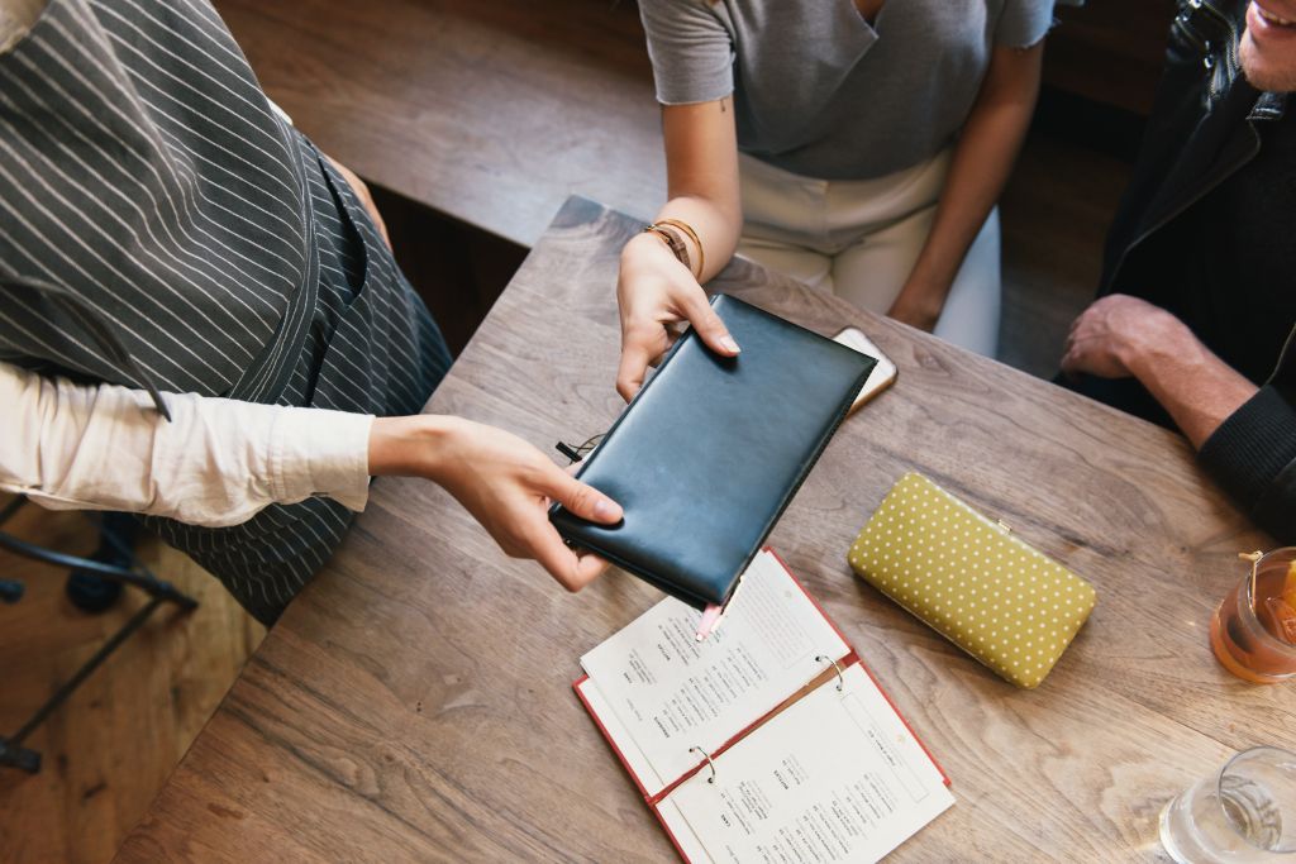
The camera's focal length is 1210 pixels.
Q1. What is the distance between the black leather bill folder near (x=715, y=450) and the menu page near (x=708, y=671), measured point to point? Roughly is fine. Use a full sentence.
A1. The straight-line distance between the black leather bill folder near (x=715, y=450) and the menu page near (x=708, y=671) is 19 centimeters.

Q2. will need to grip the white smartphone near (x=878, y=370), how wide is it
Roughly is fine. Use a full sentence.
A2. The width across the white smartphone near (x=878, y=370) works out to 6 centimeters.

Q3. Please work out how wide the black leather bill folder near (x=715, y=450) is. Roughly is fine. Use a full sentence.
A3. In reality, the black leather bill folder near (x=715, y=450) is 14 centimeters wide.

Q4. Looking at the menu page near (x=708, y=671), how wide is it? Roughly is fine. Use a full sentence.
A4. Side to side, the width of the menu page near (x=708, y=671) is about 12 centimeters.

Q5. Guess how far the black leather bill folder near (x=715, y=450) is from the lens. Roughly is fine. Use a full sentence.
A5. The estimated depth of the black leather bill folder near (x=715, y=450) from the camera is 93 centimeters.

